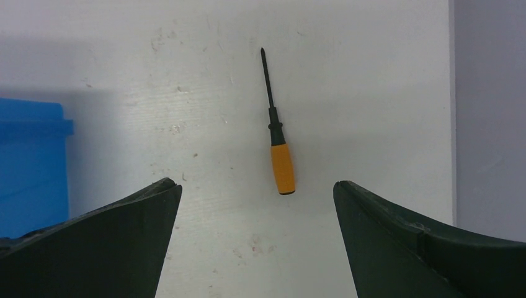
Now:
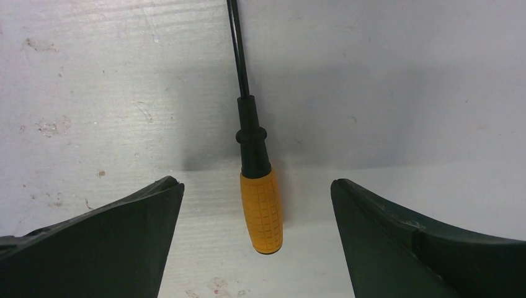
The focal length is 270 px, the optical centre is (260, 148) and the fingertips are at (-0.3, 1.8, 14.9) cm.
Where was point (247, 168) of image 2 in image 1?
[273, 141]
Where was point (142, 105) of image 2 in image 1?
[223, 115]
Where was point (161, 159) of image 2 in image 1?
[228, 145]
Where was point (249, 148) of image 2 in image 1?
[274, 130]
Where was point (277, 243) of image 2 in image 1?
[292, 185]
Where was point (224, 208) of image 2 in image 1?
[261, 175]
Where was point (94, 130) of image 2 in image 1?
[197, 129]
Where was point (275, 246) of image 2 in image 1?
[291, 188]
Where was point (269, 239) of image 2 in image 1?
[286, 182]
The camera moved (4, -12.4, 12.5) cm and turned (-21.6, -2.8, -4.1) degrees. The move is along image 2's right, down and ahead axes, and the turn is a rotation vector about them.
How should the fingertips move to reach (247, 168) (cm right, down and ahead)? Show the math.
Match in image 1: (273, 141)
Lens distortion: small
With the camera's turn undone = (273, 141) rotated by (21.6, 2.8, 4.1) degrees = (293, 34)
Shift in y = 34 - 168 = -134 px
Pixels from centre = 34 - 148 = -114 px
Depth = (focal length * move down - pixels from centre * move ahead) / shift = (270 * (-12.4) - (-114) * 12.5) / (-134) = (-3348 - (-1425)) / (-134) = -1923 / (-134) = 14.4 cm
Right of the camera = (x - centre x) * depth / focal length = (247 - 260) * 14.4 / 270 = -0.7 cm
Down from the camera = (y - centre y) * depth / focal length = (168 - 148) * 14.4 / 270 = 1.1 cm
Offset = (right, down, depth) - fingertips = (-0.7, 1.1, 14.4) - (-0.3, 1.8, 14.9) = (-0.4, -0.7, -0.5) cm
Would the fingertips close on that exact spot? yes
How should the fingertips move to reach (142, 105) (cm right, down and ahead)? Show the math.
Match in image 1: (223, 115)
Lens distortion: small
With the camera's turn undone = (223, 115) rotated by (21.6, 2.8, 4.1) degrees = (239, -1)
Shift in y = -1 - 105 = -106 px
Pixels from centre = -1 - 148 = -149 px
Depth = (focal length * move down - pixels from centre * move ahead) / shift = (270 * (-12.4) - (-149) * 12.5) / (-106) = (-3348 - (-1862.5)) / (-106) = -1485.5 / (-106) = 14.0 cm
Right of the camera = (x - centre x) * depth / focal length = (142 - 260) * 14.0 / 270 = -6.1 cm
Down from the camera = (y - centre y) * depth / focal length = (105 - 148) * 14.0 / 270 = -2.2 cm
Offset = (right, down, depth) - fingertips = (-6.1, -2.2, 14.0) - (-0.3, 1.8, 14.9) = (-5.8, -4.0, -0.9) cm
Would the fingertips close on that exact spot? no
